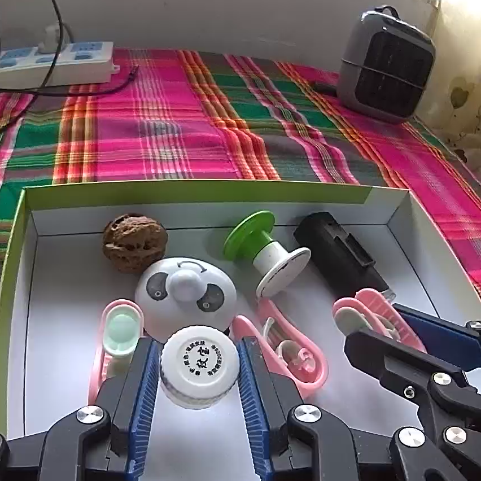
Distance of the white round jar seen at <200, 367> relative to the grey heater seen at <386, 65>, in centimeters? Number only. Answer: 39
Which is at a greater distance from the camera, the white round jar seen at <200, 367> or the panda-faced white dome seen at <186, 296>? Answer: panda-faced white dome
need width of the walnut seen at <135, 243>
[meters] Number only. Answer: 0.03
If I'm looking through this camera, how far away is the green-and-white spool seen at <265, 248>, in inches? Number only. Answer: 6
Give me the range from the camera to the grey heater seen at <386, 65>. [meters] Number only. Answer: 0.31
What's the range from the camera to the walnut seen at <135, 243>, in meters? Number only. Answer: 0.15
